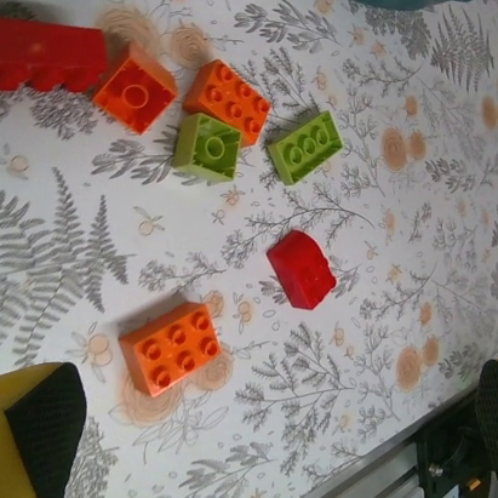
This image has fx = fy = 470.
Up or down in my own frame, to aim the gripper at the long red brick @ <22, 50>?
up

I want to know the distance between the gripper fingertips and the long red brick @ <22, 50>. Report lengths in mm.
182

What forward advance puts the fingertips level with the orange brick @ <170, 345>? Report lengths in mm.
126

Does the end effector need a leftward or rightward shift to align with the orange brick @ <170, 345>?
left

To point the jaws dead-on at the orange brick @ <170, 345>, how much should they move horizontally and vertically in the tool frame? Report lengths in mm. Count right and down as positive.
(-56, 104)

